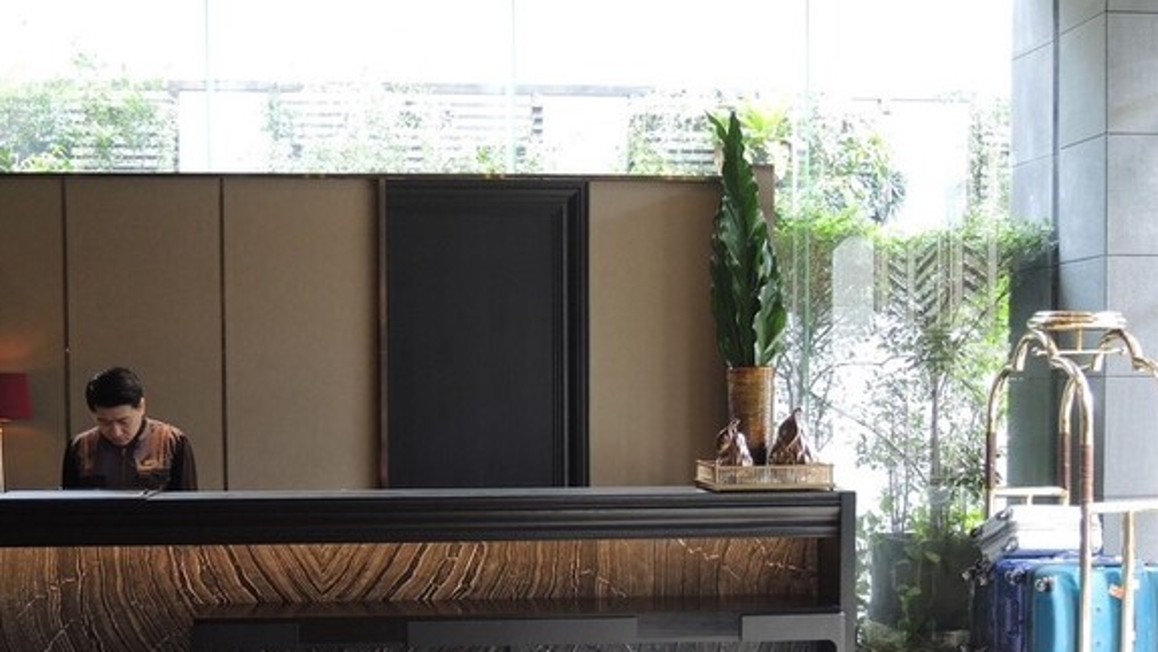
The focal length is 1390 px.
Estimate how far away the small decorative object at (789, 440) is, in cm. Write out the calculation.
Endpoints: (795, 409), (795, 465)
Real size: about 17.8 cm
Size in pixels = 465 - 409 = 56 px
Distance = focal length * real size / size in pixels = 1390 * 17.8 / 56 = 441.8 cm
